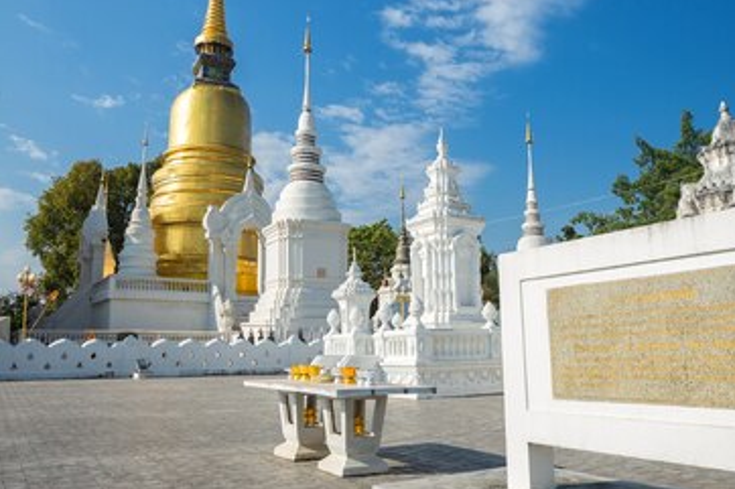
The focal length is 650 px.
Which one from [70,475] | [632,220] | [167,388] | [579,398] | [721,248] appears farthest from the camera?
[632,220]

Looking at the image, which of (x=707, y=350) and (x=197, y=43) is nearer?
(x=707, y=350)

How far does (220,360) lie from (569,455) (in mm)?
17049

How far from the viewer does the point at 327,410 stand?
21.7ft

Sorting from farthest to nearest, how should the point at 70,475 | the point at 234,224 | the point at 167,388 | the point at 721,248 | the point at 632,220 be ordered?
1. the point at 632,220
2. the point at 234,224
3. the point at 167,388
4. the point at 70,475
5. the point at 721,248

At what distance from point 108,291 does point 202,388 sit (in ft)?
46.2

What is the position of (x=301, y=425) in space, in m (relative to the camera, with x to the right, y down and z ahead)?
(-0.69, 1.92, 7.01)

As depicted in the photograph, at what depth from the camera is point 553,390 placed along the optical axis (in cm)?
427

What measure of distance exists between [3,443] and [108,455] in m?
1.76

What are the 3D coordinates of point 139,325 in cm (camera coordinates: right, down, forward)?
(-964, 345, 2836)

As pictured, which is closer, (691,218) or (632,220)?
(691,218)

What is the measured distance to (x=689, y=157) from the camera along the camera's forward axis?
3740 centimetres

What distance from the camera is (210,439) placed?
330 inches

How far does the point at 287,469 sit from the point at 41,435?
423cm

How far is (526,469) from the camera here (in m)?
4.36

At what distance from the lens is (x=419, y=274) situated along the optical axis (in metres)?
18.2

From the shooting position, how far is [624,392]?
379cm

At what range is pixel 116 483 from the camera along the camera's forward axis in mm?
5882

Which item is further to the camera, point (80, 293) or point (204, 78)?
point (204, 78)

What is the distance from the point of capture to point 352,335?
17.1m

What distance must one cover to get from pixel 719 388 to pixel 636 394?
0.52 meters

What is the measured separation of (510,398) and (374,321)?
51.3 feet

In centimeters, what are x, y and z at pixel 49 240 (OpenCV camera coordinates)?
(-2111, -27, 4490)
